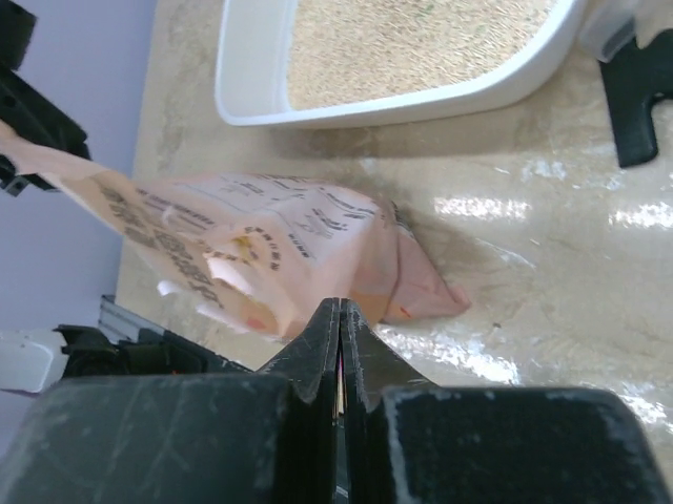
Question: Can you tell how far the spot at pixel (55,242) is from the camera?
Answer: 72.1 centimeters

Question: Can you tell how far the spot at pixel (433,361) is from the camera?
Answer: 33.0 centimeters

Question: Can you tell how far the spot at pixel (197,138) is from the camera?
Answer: 61.4 centimeters

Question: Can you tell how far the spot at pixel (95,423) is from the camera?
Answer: 3.2 centimeters

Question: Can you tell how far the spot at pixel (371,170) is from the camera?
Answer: 38.7 centimeters

